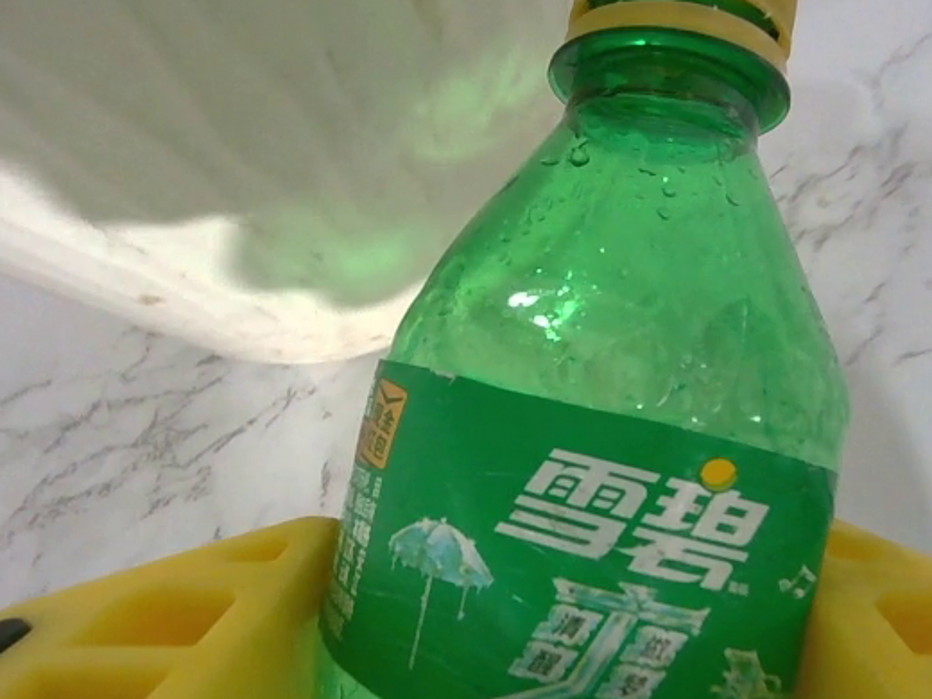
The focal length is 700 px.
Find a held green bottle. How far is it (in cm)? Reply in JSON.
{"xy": [594, 411], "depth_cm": 6.7}
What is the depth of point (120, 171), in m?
0.110
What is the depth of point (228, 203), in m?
0.127
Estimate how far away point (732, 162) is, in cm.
8.5
